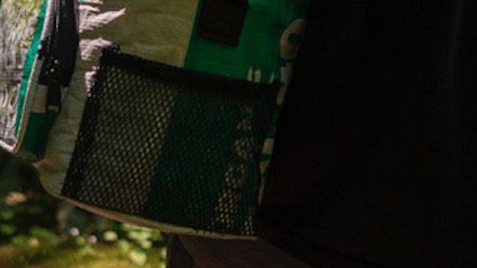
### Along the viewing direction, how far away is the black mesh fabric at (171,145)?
approx. 45.2 inches

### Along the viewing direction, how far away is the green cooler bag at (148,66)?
approx. 44.7 inches

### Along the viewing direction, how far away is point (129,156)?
approx. 45.1 inches

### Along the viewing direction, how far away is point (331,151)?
approx. 45.4 inches

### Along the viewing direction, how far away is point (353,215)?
approx. 45.2 inches

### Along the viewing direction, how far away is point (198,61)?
approx. 45.0 inches

